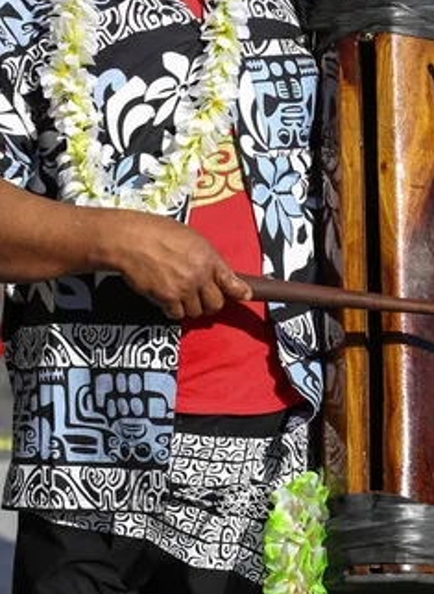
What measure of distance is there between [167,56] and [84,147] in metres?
0.27

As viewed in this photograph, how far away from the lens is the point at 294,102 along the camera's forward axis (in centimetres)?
506

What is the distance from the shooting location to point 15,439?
5026 mm

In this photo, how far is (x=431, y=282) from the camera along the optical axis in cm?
471

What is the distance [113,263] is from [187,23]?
2.24 ft

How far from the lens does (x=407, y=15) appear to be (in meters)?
4.83

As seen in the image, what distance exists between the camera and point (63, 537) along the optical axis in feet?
16.3

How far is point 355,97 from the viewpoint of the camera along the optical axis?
4838 millimetres

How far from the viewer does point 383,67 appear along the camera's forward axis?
4.81 meters

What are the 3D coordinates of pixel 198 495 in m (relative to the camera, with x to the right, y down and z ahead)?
(-0.03, 0.32, 4.97)

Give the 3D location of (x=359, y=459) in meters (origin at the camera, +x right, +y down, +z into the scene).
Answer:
(0.22, 0.25, 4.70)

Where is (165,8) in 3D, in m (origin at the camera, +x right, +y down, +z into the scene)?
(-0.08, -0.47, 5.03)

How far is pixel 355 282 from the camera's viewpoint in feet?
15.6

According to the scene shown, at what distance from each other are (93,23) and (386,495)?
2.95 feet

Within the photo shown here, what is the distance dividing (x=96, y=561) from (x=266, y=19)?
93cm

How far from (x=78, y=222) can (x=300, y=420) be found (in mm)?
678

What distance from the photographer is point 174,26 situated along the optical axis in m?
5.01

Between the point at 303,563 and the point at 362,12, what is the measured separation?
87cm
